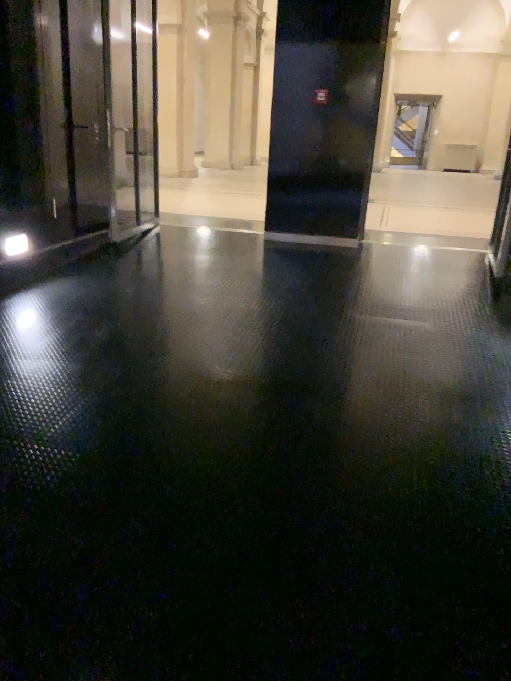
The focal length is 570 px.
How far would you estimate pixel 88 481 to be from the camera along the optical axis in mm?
2289

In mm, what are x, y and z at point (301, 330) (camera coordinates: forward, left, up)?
(3842, -314, 21)

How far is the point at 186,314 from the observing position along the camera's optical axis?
4059mm

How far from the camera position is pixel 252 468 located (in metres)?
2.42

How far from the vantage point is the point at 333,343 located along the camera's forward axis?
3.65 m

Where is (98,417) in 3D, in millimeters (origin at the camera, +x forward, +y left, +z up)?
(2727, 751, -408)

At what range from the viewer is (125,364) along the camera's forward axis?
3.26 m

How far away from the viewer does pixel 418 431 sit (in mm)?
2734

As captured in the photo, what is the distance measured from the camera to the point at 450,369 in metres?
3.39

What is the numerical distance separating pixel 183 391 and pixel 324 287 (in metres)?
2.05

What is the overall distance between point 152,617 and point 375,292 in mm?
3449

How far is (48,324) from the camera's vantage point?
3842 mm

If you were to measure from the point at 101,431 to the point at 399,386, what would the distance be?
1.61 m

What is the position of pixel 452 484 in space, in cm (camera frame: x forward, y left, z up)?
(235, -82, -63)

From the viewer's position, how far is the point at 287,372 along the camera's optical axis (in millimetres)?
3256
